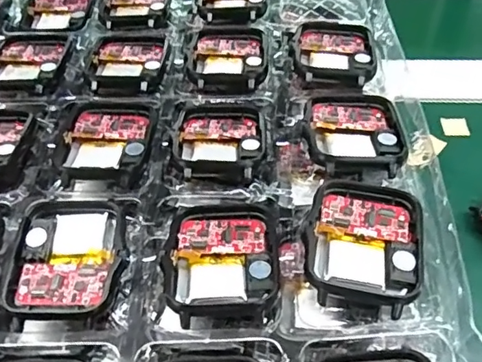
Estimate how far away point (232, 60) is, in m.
0.246
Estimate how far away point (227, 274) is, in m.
0.172
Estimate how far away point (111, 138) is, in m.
0.211
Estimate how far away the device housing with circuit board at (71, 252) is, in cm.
17.9
